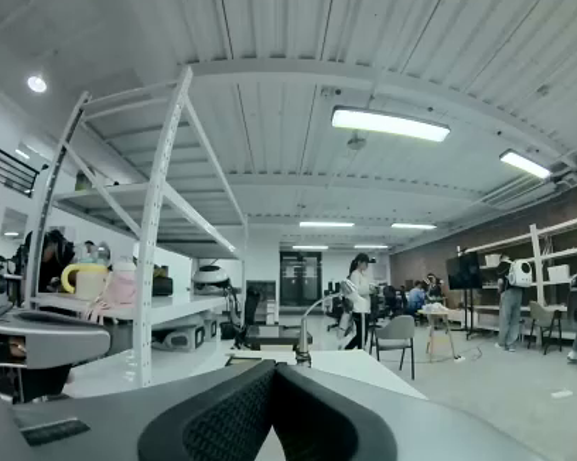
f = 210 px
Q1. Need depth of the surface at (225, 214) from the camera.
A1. approx. 214.2 centimetres

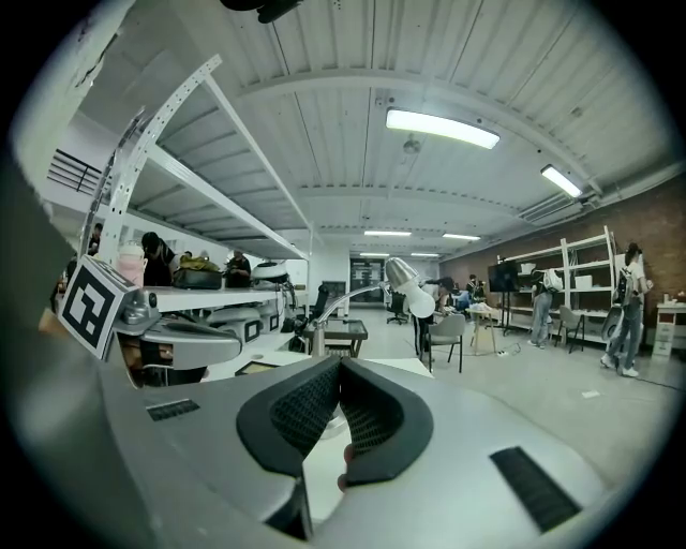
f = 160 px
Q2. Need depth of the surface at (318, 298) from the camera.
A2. approx. 325.0 centimetres

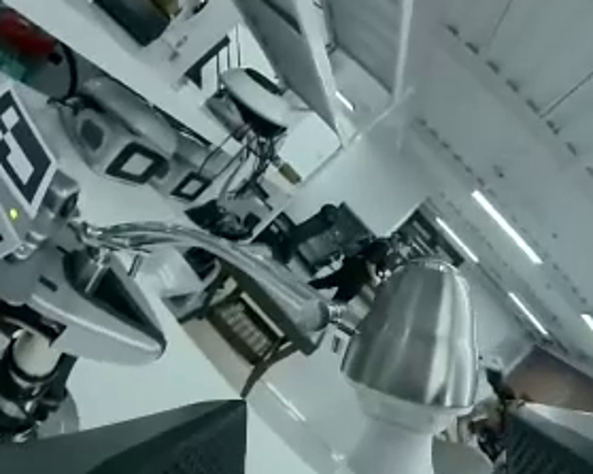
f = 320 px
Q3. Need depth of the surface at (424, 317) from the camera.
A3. approx. 10.6 centimetres

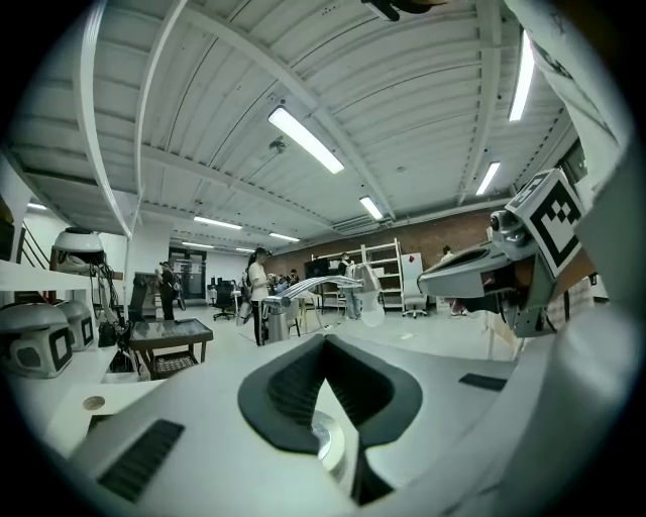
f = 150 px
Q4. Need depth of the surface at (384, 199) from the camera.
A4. approx. 306.0 centimetres

